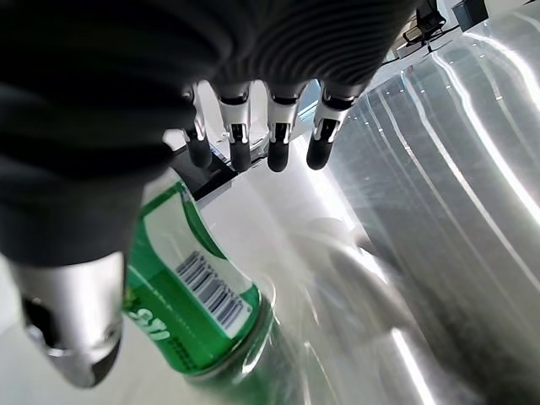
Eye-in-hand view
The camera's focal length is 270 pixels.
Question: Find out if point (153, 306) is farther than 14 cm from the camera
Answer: No.

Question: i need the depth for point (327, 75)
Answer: Roughly 8 cm.

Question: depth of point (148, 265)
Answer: Roughly 11 cm.

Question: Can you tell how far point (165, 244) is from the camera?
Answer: Roughly 11 cm.

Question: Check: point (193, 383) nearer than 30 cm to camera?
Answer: Yes.

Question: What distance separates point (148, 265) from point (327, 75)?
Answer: Roughly 9 cm.

